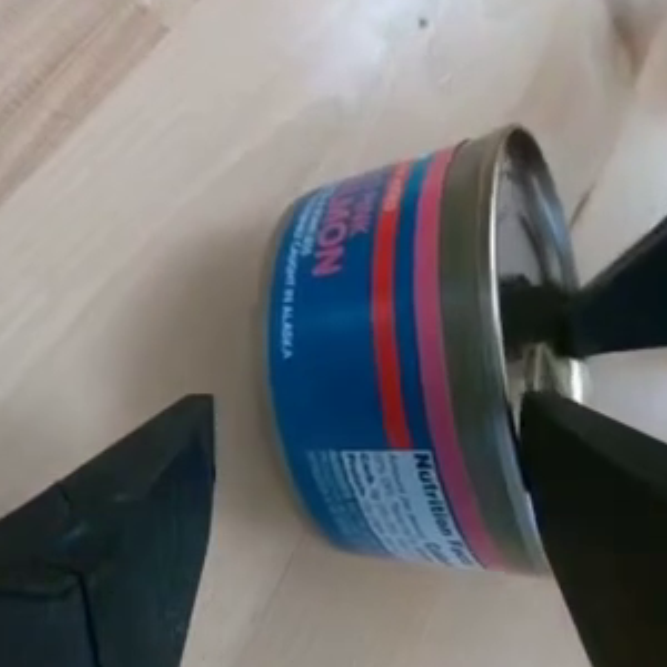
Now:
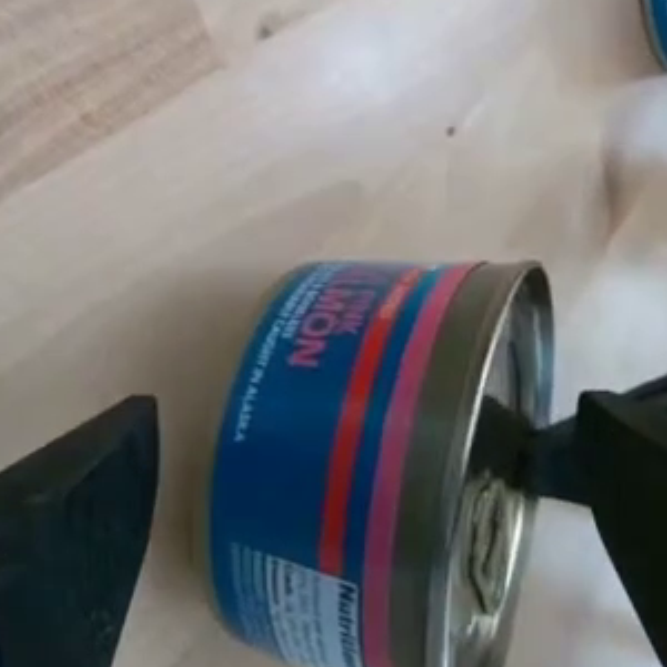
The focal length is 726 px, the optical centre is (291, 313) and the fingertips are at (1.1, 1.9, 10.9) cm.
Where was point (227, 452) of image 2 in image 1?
[280, 371]
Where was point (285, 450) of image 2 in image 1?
[330, 355]
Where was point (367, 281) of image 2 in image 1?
[366, 184]
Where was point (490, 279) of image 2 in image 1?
[476, 151]
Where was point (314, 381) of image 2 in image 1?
[341, 285]
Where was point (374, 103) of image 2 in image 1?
[332, 17]
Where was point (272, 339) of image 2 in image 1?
[293, 260]
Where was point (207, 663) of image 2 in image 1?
[308, 575]
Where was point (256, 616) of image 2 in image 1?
[348, 514]
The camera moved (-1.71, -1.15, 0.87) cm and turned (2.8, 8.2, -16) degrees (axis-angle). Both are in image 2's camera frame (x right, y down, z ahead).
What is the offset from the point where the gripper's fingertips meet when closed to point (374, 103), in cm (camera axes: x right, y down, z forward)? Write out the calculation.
In image 1: (332, 17)
Lens distortion: small
Without the rotation = (332, 17) rotated by (-2.8, -8.2, 16) degrees = (303, 67)
Disparity in x = 303 - 374 = -71 px
Pixels from centre = 303 - 291 = 12 px
Depth = (focal length * move right - pixels from centre * move ahead) / disparity = (726 * (-1.71) - 12 * 0.87) / (-71) = (-1241.46 - 10.44) / (-71) = -1251.9 / (-71) = 17.6 cm
Right of the camera = (x - centre x) * depth / focal length = (374 - 291) * 17.6 / 726 = 2.0 cm
Down from the camera = (y - centre y) * depth / focal length = (103 - 313) * 17.6 / 726 = -5.1 cm
From the fingertips = (right, down, depth) - fingertips = (2.0, -5.1, 17.6) - (1.1, 1.9, 10.9) = (0.9, -7.0, 6.7) cm
Between the fingers? no
